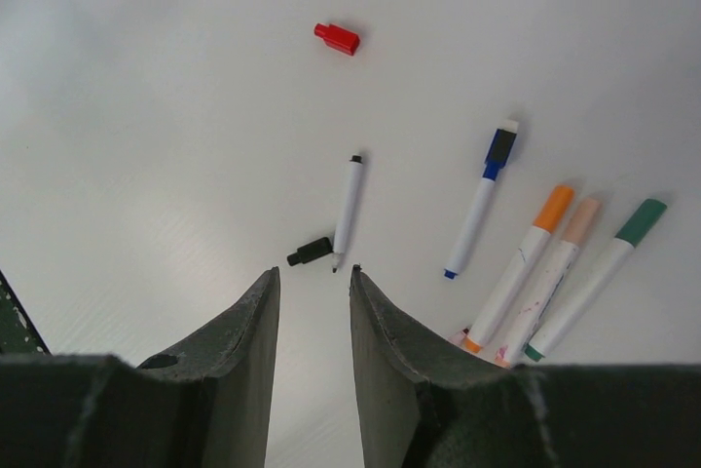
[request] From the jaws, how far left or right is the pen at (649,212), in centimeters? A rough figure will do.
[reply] 20 to the right
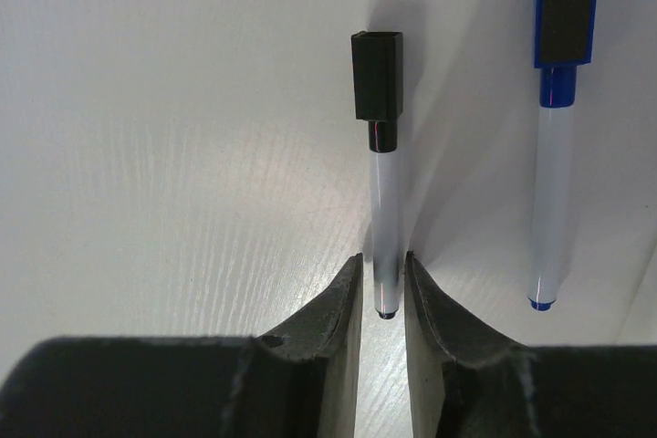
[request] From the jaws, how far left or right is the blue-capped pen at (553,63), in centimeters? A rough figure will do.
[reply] 4 to the right
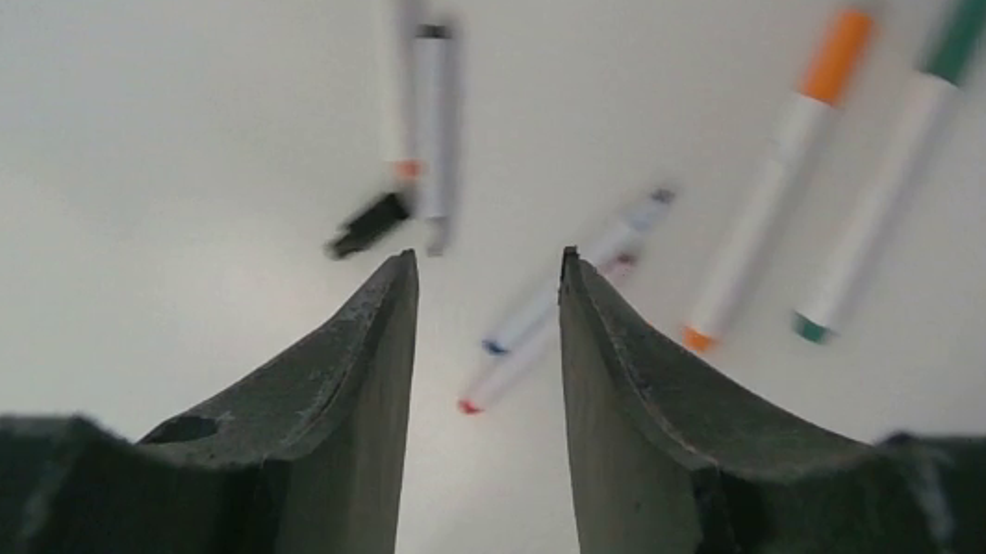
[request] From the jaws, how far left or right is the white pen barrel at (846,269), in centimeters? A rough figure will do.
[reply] 12 to the right
